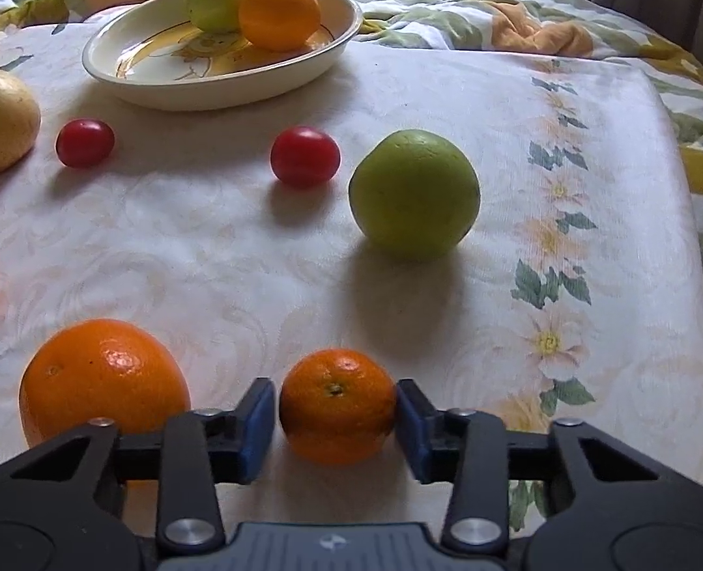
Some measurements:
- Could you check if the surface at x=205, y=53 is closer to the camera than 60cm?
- yes
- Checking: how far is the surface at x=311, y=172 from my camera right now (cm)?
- Approximately 21.6cm.
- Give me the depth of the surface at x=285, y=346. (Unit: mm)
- 175mm, roughly.
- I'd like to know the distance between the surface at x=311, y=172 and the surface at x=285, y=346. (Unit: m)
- About 0.084m, straight-line.
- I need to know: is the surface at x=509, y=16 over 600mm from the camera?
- yes
